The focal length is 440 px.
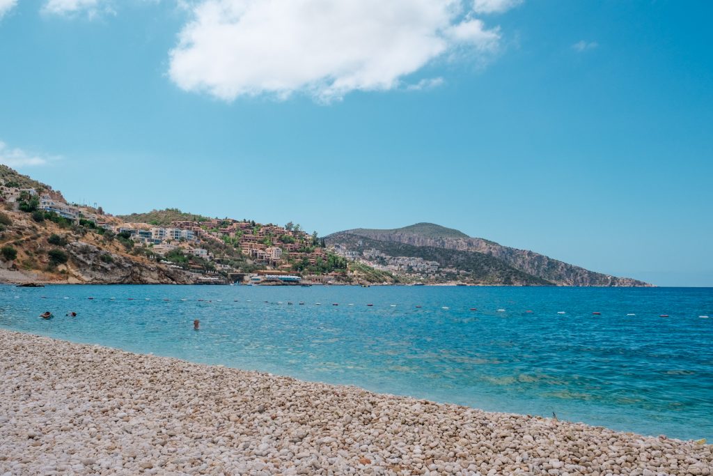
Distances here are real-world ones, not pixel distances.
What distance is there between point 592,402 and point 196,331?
2630 centimetres

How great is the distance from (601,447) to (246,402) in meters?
7.97

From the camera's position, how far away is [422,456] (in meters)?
7.98

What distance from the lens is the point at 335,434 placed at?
903 centimetres

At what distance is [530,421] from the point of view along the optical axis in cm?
1023

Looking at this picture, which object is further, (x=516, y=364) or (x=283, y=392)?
(x=516, y=364)

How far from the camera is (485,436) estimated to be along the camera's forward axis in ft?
29.6

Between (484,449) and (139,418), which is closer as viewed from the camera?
(484,449)

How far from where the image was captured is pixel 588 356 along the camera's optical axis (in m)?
24.1

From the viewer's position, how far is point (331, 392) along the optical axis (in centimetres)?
1223

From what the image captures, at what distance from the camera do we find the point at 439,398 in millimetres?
14383

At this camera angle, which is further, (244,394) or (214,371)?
(214,371)

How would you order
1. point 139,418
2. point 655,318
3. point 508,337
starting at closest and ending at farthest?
point 139,418
point 508,337
point 655,318

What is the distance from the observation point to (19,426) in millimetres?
9023

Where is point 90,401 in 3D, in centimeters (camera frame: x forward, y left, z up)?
(1119, 675, -413)

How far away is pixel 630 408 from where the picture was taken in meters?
13.9

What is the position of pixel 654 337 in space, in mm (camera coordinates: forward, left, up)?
(33688, -22764, -7597)

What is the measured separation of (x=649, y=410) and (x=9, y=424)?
16918 mm

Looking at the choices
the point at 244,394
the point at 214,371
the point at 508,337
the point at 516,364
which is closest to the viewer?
the point at 244,394

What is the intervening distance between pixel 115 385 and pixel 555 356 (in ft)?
68.9

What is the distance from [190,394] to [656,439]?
438 inches

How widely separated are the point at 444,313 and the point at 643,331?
74.7 feet

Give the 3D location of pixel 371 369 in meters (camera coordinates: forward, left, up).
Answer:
(19.05, -0.65, -5.68)
